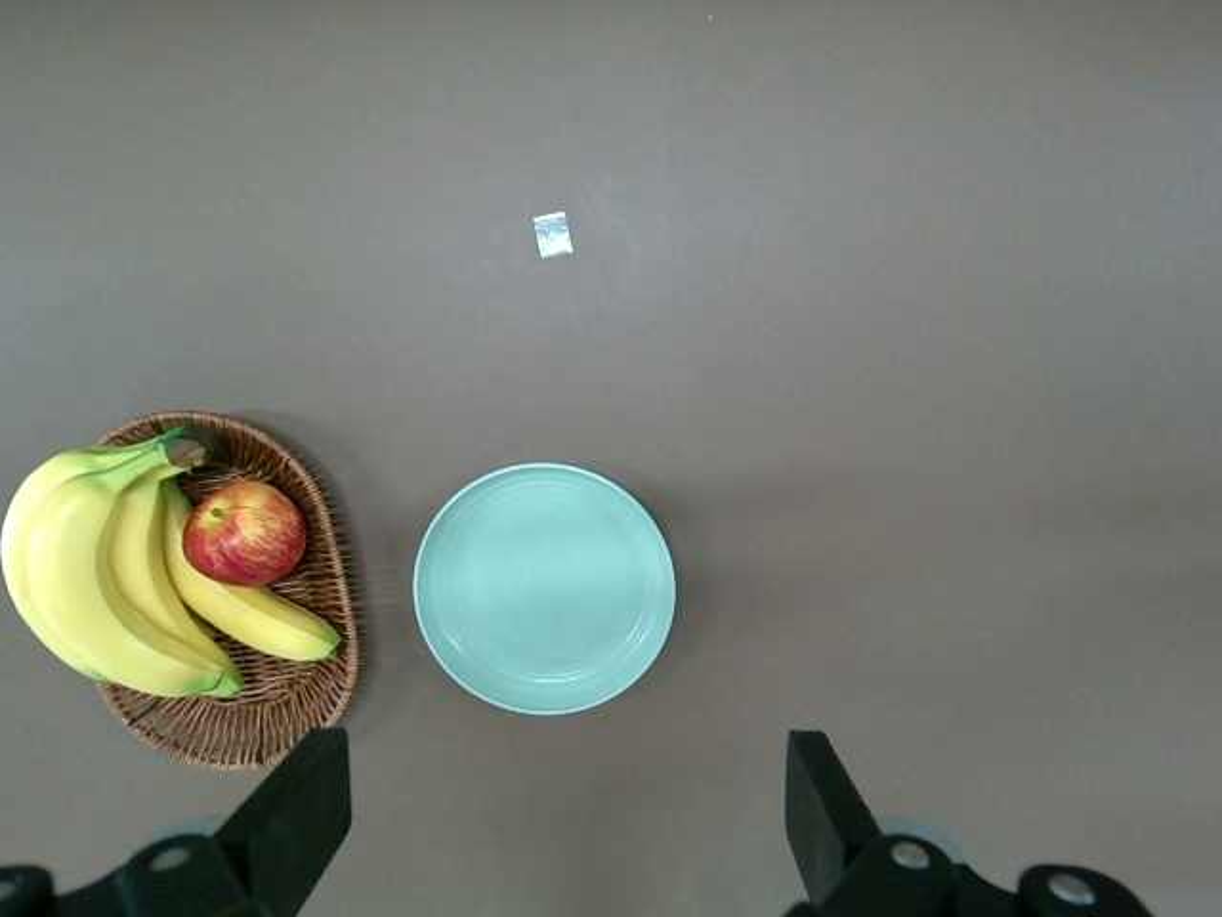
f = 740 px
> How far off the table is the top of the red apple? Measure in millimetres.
81 millimeters
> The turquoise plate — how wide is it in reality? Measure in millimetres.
197 millimeters
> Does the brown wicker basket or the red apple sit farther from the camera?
the brown wicker basket
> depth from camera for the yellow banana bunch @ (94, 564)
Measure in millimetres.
471 millimeters
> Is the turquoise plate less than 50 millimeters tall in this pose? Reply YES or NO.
YES
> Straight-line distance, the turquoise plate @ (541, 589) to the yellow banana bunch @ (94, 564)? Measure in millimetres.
299 millimeters
